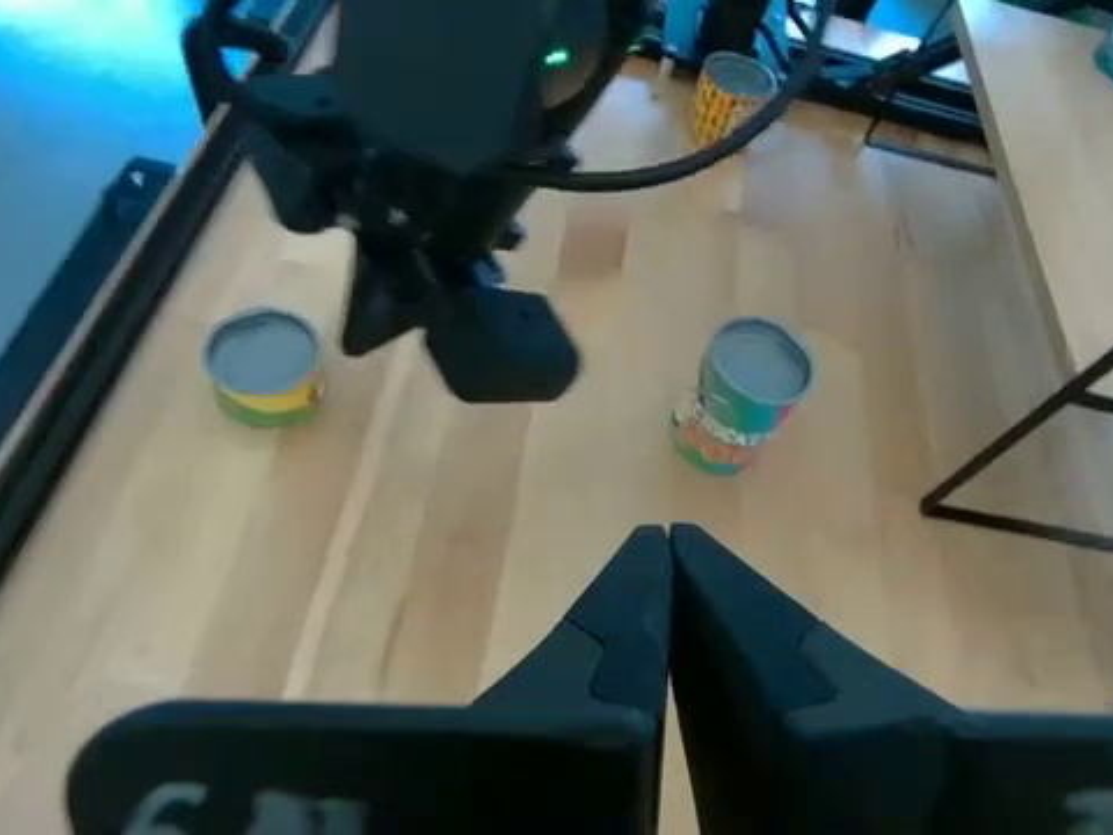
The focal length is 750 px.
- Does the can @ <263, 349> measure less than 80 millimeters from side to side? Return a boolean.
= True
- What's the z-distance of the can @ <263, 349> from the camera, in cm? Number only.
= 43.6
